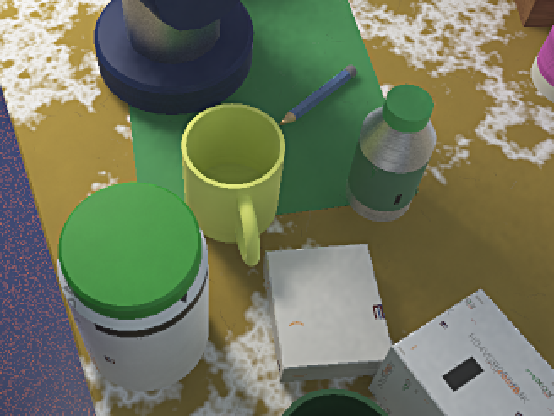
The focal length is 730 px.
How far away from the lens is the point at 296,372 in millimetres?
479

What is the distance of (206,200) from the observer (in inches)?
19.57

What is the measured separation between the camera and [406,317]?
20.63 inches

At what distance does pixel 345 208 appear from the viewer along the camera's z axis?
56.3cm

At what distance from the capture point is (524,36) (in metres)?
0.667

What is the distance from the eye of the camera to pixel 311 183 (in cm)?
57.2

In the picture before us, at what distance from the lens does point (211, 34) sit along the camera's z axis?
22.66 inches
